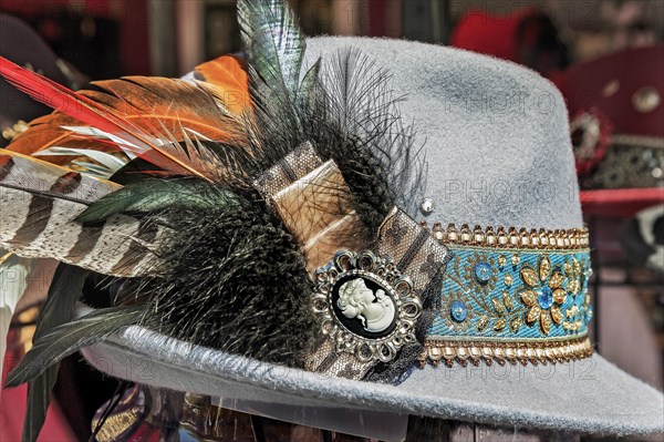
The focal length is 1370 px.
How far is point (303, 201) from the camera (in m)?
0.71
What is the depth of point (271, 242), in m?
0.71
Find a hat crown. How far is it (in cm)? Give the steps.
Pixel: (479, 134)
Endpoints: (324, 37), (581, 225)
Span in pixels = sqrt((581 - 324)^2 + (225 - 37)^2) = 318 px
Actual span ≈ 17.7 cm
Depth = focal length * actual span / span in pixels = 1370 * 17.7 / 318 = 76.3 cm
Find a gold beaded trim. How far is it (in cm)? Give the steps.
Pixel: (505, 352)
Endpoints: (421, 355), (591, 350)
Span in pixels = sqrt((591 - 421)^2 + (355 - 350)^2) = 170 px
Actual span ≈ 9.4 cm
Depth = focal length * actual span / span in pixels = 1370 * 9.4 / 170 = 75.8 cm
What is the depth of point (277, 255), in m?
0.71
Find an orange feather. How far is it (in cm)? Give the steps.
Pixel: (228, 81)
Endpoints: (211, 60), (249, 108)
Span in pixels = sqrt((249 - 211)^2 + (108 - 60)^2) = 61 px
Actual span ≈ 3.4 cm
Depth = focal length * actual span / span in pixels = 1370 * 3.4 / 61 = 76.4 cm
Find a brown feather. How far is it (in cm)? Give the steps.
Pixel: (136, 110)
Endpoints: (8, 147), (245, 74)
Span in pixels = sqrt((245 - 8)^2 + (147 - 74)^2) = 248 px
Actual span ≈ 13.4 cm
Depth = focal length * actual span / span in pixels = 1370 * 13.4 / 248 = 74.0 cm
